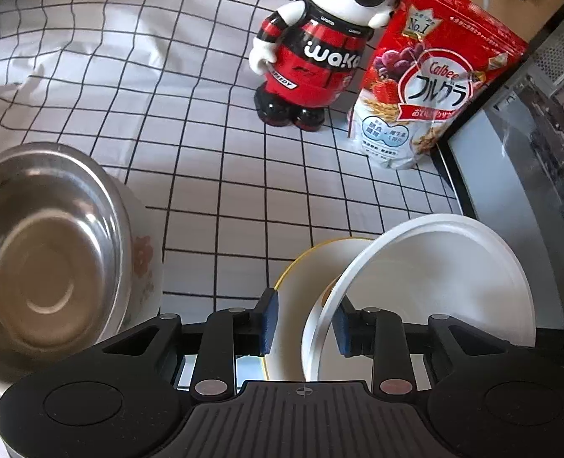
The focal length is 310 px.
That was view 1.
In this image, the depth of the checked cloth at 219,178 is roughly 32 cm.
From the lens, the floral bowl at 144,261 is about 22 cm away.
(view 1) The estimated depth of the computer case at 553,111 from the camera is 28 cm.
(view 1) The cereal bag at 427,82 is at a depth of 30 cm.
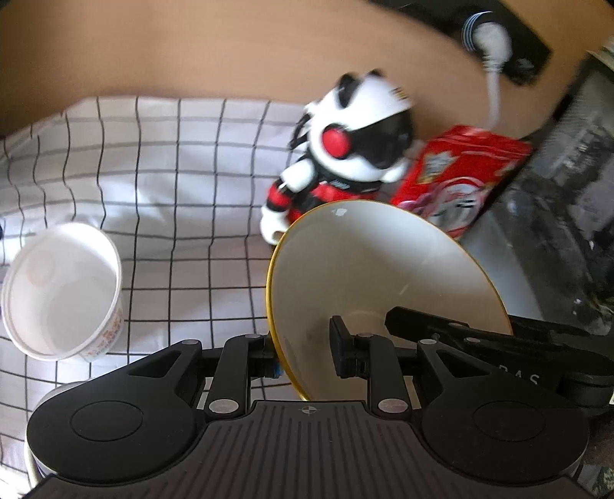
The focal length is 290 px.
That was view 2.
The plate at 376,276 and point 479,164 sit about 20 cm from each other.
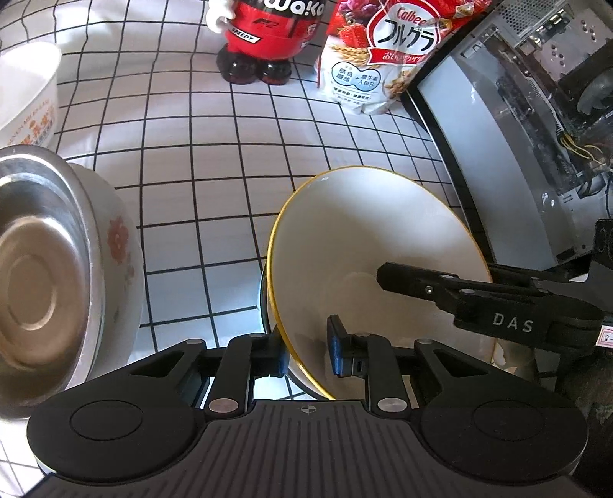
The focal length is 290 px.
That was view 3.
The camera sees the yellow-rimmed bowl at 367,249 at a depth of 19 cm.
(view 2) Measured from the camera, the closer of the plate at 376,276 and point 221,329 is the plate at 376,276.
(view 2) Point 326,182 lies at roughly 25 cm from the camera.
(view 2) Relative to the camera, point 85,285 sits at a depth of 26 cm.
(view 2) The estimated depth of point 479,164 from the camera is 27 cm.
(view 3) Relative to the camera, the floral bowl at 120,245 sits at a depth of 16 cm.
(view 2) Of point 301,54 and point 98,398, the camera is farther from point 301,54.
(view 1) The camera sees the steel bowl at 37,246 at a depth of 20 cm.
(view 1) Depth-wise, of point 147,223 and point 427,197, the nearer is point 147,223.
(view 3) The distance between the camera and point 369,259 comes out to 19 cm.
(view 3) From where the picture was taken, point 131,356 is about 17 cm away.
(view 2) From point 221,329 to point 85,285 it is 18 cm.
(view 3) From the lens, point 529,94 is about 26 cm away.
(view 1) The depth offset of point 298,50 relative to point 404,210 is -11 cm.
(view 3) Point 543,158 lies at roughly 25 cm from the camera.
